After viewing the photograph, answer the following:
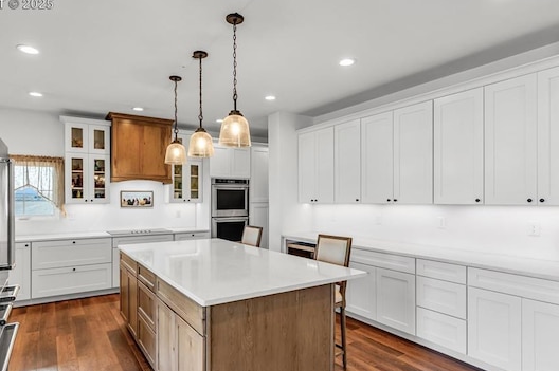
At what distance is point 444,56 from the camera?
10.3ft

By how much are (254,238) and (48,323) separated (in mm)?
2445

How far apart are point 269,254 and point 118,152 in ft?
10.3

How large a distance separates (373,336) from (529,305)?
140 cm

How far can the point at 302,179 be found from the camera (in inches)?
198

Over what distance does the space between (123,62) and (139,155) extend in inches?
85.3

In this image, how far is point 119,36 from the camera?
2.62 metres

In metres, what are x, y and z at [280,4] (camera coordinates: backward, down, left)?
(-2.26, -1.16, 0.00)

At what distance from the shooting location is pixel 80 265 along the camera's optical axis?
4.47m

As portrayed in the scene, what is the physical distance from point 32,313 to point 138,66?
320cm

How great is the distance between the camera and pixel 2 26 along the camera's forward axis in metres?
2.41

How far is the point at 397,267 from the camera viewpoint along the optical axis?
132 inches

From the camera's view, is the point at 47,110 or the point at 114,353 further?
the point at 47,110

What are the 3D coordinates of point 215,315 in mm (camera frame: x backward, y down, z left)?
(-1749, 678, 335)

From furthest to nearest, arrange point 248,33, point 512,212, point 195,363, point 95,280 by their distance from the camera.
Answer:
point 95,280 > point 512,212 > point 248,33 > point 195,363

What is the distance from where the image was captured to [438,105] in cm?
338

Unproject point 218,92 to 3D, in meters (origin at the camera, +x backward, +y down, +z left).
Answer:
(-4.08, -1.10, 0.73)

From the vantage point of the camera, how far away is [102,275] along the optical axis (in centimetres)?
462

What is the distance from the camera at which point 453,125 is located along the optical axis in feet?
10.7

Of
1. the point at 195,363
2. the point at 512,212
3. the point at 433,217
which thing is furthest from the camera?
the point at 433,217

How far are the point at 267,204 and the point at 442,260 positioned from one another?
3.77m

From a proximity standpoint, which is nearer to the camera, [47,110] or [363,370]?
[363,370]
